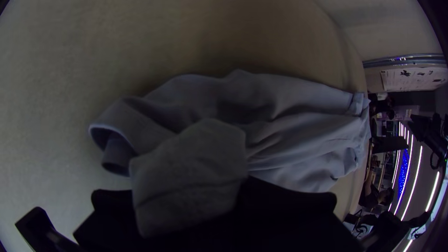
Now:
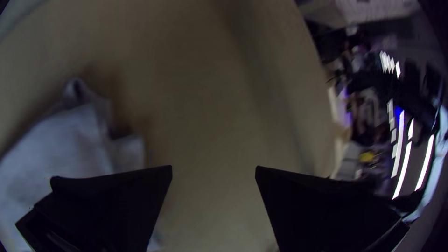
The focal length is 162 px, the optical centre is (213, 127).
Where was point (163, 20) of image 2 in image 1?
[326, 47]
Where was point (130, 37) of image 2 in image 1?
[316, 46]
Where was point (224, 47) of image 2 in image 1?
[345, 88]
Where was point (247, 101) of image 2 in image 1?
hidden
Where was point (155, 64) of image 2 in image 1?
[327, 78]
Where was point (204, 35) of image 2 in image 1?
[340, 73]
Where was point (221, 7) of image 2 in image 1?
[343, 56]
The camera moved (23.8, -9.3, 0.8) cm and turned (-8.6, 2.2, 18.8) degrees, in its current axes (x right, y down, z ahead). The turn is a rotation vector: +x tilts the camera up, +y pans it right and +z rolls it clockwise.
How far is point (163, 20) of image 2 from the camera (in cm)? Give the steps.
In image 1: (326, 47)
Lens distortion: too large to triangulate
Estimated depth ≈ 21.2 cm
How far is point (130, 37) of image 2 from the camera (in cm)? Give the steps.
In image 1: (316, 46)
Lens distortion: too large to triangulate
Estimated depth ≈ 18.9 cm
